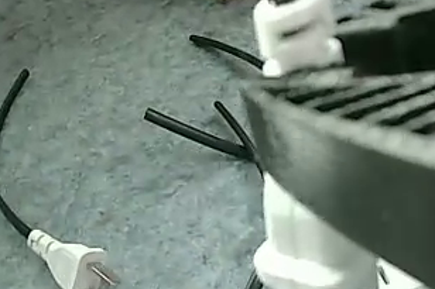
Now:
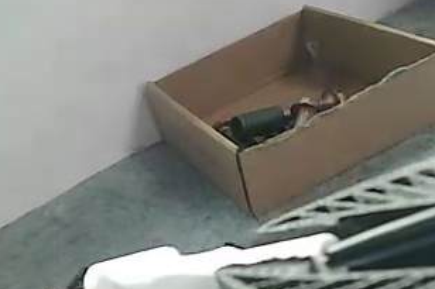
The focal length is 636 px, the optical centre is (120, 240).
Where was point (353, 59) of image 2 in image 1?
out of view
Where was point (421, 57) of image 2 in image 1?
out of view
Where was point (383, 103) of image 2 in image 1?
out of view
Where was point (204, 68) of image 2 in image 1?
out of view
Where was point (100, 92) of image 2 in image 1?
out of view
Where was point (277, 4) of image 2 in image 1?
out of view
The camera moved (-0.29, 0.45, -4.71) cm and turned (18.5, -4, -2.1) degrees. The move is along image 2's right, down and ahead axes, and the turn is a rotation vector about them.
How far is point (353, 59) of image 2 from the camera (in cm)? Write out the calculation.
Match in image 1: out of view, so can't triangulate
Depth by eye ≈ 47.8 cm
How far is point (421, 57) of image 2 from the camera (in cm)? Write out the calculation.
Match in image 1: out of view, so can't triangulate
Depth by eye ≈ 41.1 cm
